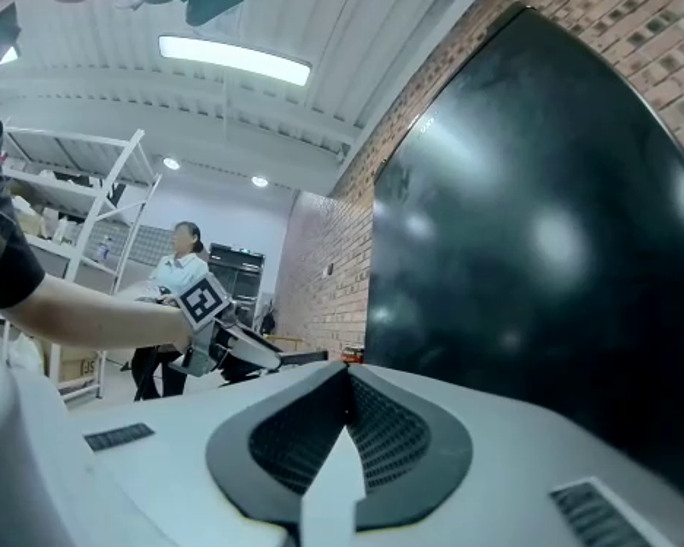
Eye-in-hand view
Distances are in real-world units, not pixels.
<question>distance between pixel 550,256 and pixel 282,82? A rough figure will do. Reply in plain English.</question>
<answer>~2.4 m</answer>
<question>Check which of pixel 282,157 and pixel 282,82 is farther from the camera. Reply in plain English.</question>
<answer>Pixel 282,157 is the farther one.</answer>
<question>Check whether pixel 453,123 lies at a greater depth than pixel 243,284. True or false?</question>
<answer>false</answer>
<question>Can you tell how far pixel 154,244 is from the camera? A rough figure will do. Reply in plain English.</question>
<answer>I'd say 2.3 m.</answer>
